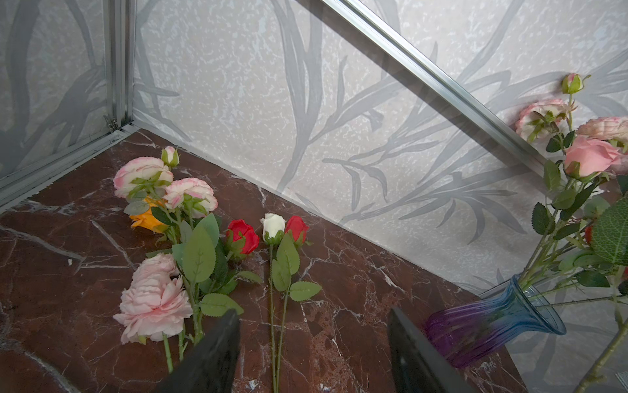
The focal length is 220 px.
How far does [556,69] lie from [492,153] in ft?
0.54

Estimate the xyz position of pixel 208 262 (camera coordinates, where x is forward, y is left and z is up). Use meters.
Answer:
(0.283, 0.134, -0.080)

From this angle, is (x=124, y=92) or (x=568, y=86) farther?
(x=124, y=92)

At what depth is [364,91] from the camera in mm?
452

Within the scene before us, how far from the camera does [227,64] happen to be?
44.0cm

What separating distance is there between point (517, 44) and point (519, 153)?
0.638 ft

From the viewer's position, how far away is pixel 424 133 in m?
0.49

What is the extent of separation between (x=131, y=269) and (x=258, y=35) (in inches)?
16.46

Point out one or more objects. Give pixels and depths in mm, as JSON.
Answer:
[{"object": "blue-purple vase", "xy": [493, 327], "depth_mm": 433}]

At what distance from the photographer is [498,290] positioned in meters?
0.75

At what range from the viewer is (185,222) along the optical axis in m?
0.32

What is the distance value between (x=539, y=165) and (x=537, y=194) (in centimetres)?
14.1

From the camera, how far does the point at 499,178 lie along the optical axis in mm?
538

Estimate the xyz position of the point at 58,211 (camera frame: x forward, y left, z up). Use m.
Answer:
(0.312, 0.361, -0.021)

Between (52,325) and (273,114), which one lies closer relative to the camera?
(52,325)

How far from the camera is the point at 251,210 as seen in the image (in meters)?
0.49

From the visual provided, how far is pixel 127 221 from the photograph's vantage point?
34.9 cm

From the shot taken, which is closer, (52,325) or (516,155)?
(52,325)
